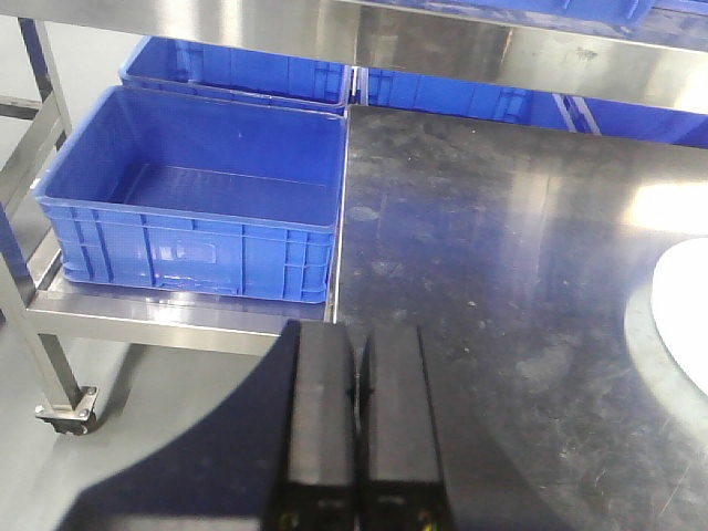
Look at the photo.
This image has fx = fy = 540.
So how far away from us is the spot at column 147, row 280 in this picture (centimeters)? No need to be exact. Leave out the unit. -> 85
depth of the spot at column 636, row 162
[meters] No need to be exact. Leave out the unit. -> 0.54
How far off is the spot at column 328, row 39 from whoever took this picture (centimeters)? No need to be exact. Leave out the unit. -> 50
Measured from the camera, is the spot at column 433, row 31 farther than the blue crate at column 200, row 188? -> no
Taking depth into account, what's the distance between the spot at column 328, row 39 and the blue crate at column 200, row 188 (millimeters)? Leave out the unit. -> 612
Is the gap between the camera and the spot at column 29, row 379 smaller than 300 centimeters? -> yes
